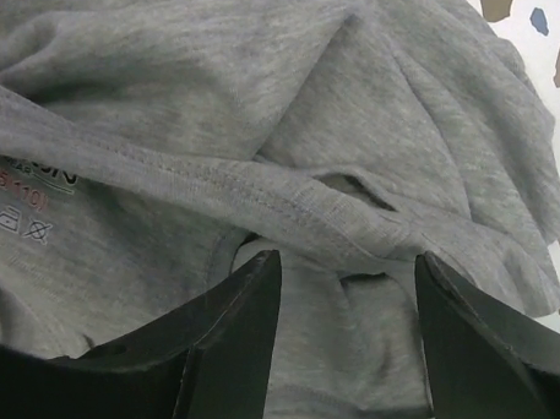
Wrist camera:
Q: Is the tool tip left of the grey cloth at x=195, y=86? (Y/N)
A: N
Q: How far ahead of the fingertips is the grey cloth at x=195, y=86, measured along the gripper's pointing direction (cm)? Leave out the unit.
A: 3.2
